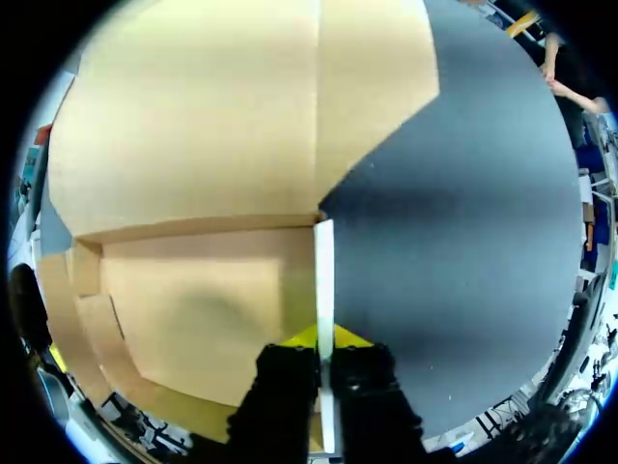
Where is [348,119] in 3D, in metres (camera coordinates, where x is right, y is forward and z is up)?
(0.014, 0.098, 0.073)

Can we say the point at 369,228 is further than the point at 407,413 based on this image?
Yes

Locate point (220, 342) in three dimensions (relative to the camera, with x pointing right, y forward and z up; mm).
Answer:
(-66, 109, -62)

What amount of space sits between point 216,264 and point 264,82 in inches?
4.55

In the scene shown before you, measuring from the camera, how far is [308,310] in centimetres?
10.9

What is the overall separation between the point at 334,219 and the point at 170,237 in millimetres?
101

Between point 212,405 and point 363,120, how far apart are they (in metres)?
0.240

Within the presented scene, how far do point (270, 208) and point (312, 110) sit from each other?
62 mm

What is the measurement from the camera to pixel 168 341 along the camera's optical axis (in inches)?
4.28

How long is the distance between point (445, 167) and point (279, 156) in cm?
10.0

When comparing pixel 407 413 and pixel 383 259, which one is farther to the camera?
pixel 383 259

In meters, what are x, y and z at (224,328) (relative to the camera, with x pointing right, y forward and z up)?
(-0.061, 0.108, -0.050)

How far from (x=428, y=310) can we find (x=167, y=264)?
6.66 inches

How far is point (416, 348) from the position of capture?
0.381ft

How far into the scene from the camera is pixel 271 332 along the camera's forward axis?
4.28 inches

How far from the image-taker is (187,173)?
0.315 feet

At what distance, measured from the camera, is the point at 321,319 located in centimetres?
7.4

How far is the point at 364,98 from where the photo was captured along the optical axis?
97 millimetres

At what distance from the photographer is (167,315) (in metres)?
0.106

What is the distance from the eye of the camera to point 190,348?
109mm
